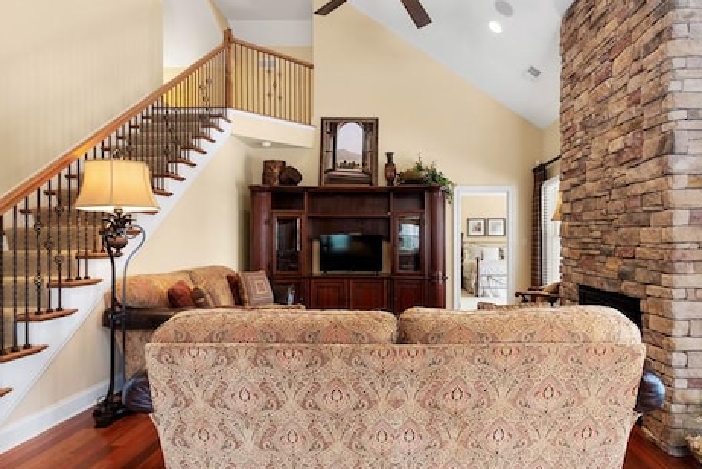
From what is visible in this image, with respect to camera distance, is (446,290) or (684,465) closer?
(684,465)

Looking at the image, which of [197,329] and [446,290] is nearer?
[197,329]

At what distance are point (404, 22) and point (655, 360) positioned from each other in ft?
19.0

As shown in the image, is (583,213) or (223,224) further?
(223,224)

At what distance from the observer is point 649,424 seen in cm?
286

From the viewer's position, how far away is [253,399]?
1.92m

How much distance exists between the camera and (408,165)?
23.9ft

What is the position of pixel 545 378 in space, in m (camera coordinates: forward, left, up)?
(1.79, -0.77, -0.57)

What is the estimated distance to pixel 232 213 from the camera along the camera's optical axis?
684 centimetres

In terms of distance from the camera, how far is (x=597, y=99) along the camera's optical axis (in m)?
3.66

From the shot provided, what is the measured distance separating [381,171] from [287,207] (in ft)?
5.05

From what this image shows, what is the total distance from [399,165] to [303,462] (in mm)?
5774

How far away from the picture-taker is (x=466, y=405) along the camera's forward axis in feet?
6.08

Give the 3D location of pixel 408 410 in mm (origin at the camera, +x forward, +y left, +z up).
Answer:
(1886, -239, -716)

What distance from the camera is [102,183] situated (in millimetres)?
3237

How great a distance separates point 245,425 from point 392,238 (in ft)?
16.5

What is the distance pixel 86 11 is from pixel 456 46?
442 centimetres

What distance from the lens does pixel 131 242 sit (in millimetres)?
4422

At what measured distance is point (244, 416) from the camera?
194 cm

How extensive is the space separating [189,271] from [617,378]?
14.6ft

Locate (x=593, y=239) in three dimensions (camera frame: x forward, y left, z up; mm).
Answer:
(3708, -1997, -44)

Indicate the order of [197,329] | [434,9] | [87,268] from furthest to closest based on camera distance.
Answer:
[434,9] > [87,268] > [197,329]

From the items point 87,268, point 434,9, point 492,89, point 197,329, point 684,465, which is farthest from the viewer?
point 492,89
